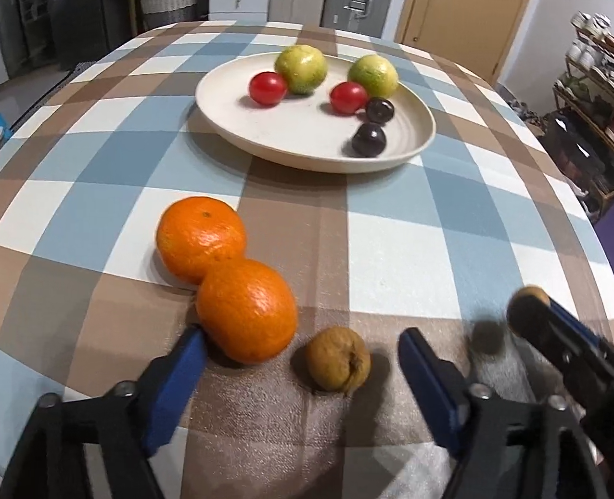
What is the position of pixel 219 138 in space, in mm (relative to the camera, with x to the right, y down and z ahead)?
(-65, -83, 204)

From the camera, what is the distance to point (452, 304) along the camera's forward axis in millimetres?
151

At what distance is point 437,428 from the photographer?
69mm

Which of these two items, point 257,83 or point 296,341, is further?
point 257,83

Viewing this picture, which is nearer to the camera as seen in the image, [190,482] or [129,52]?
[190,482]

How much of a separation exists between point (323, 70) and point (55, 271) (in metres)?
0.256

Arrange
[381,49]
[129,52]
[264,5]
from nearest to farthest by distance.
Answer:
[129,52]
[381,49]
[264,5]

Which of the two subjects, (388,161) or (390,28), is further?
(390,28)

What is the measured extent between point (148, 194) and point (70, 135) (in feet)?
0.468

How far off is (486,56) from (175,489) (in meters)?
2.724

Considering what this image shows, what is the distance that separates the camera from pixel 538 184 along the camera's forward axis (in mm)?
252

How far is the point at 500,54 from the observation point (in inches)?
63.44

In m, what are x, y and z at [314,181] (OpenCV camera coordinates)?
(0.005, -0.044, 0.189)

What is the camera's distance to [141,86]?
0.252 metres

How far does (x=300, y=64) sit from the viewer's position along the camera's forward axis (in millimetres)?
216

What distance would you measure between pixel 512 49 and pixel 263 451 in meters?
2.758

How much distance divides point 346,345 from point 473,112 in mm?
371

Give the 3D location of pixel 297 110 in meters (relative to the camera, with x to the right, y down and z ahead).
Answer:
(-0.008, -0.119, 0.234)

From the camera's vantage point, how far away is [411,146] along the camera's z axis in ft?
0.706

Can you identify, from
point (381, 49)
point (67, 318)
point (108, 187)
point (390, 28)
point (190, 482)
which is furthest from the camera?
point (390, 28)

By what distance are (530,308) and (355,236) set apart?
0.341 ft

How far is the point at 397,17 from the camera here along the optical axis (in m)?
1.559

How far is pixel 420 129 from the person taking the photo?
0.735 feet
